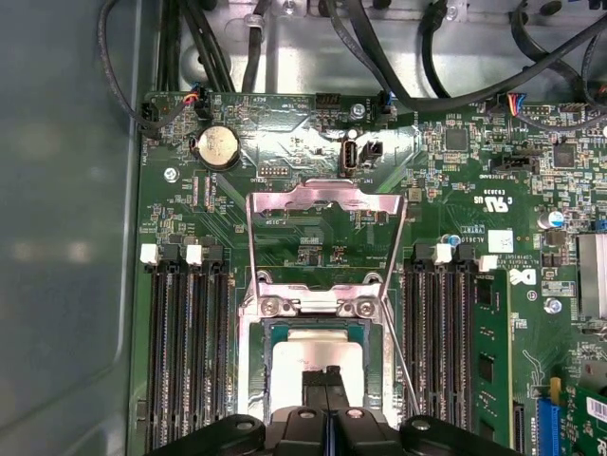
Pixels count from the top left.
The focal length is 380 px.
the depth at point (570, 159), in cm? 19.7
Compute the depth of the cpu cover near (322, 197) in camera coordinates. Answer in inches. 5.4
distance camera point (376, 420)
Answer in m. 0.110
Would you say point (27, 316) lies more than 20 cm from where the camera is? no
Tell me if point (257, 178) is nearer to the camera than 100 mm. no
